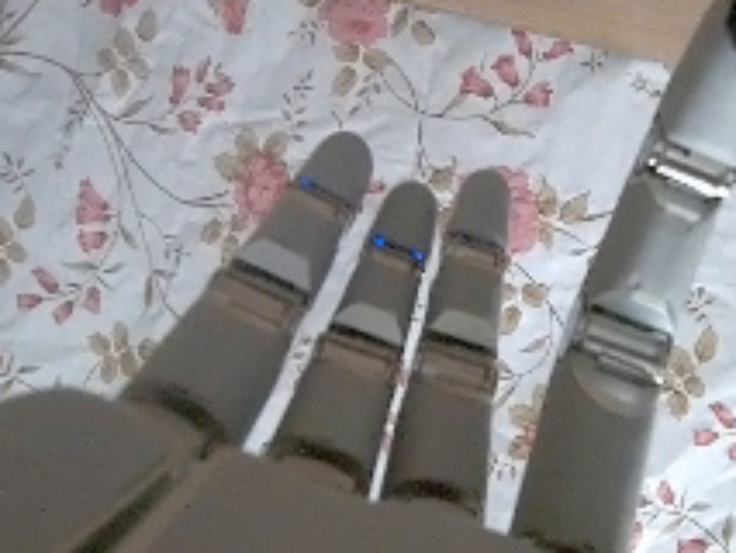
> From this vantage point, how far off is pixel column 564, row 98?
Looks like 61 cm.
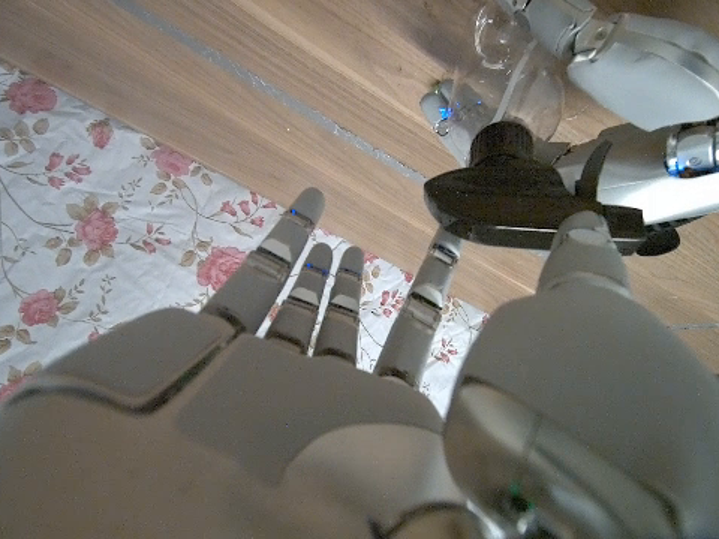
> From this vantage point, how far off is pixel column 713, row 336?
Looks like 50 cm.
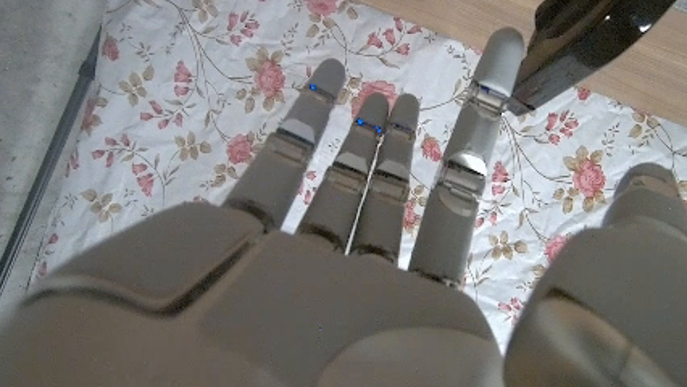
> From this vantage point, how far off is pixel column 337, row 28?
Looks like 62 cm.
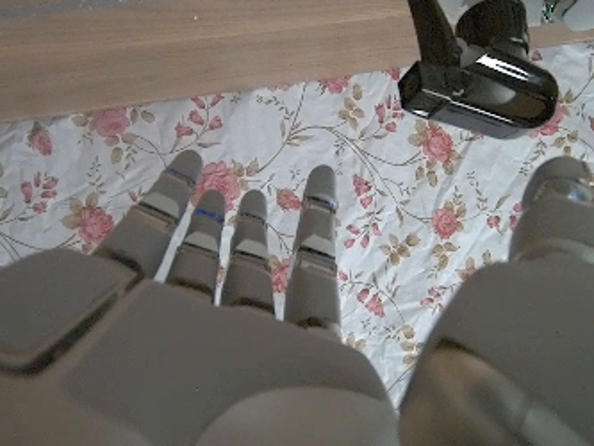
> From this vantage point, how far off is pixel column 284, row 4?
Looks like 43 cm.
